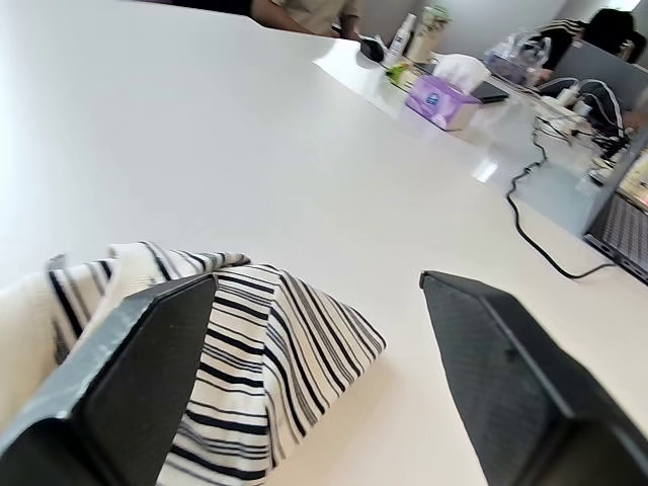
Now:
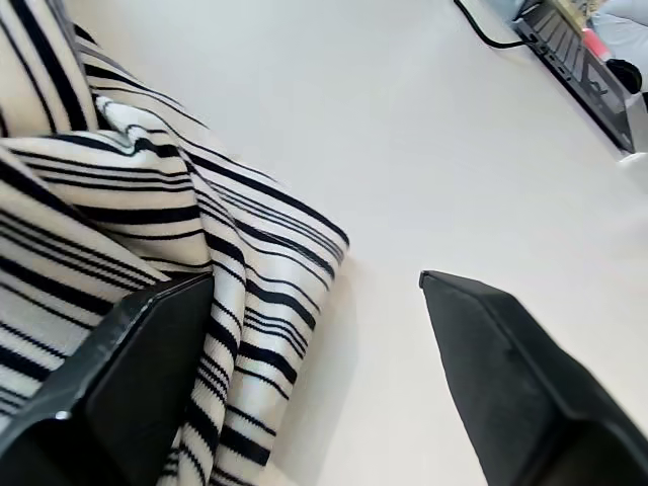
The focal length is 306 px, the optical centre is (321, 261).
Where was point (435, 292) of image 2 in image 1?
on the gripper
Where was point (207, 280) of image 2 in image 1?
on the gripper
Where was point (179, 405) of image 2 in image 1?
on the gripper
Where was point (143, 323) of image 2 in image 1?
on the gripper
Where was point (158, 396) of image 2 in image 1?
on the gripper
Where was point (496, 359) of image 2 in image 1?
on the gripper
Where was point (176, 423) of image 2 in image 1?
on the gripper
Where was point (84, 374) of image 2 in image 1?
on the gripper
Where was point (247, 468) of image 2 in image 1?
out of view
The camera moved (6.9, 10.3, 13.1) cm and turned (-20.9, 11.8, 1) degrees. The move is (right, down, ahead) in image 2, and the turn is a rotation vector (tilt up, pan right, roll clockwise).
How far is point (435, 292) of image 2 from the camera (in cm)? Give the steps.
In image 1: it moves with the camera, so can't triangulate
Depth by eye ~ 9.2 cm
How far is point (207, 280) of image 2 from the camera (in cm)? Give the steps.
In image 1: it moves with the camera, so can't triangulate
Depth by eye ~ 8.9 cm
